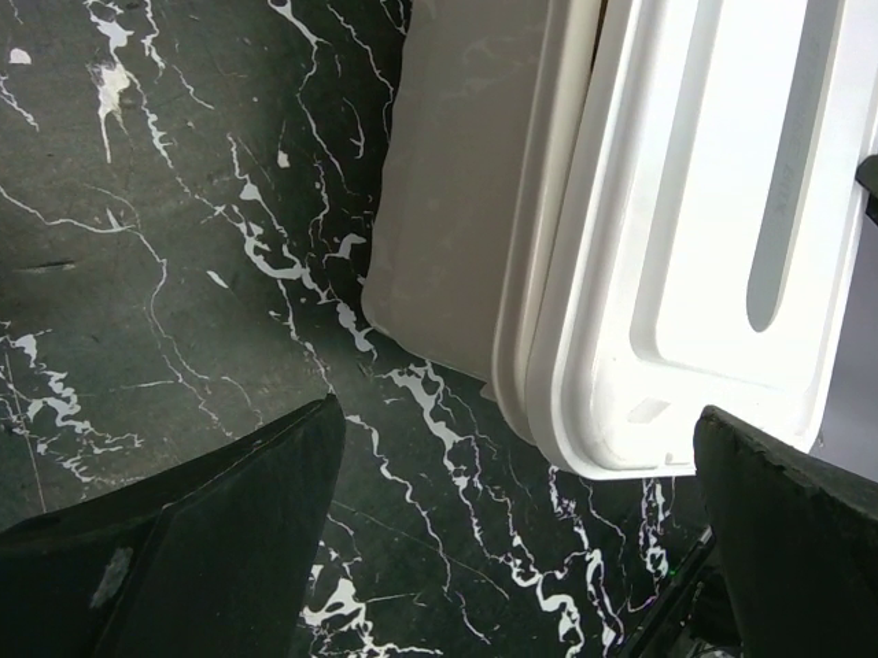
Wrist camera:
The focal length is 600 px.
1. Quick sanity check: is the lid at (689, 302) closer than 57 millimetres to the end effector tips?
no
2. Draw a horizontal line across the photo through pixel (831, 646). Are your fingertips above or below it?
above
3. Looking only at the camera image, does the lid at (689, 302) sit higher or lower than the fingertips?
higher
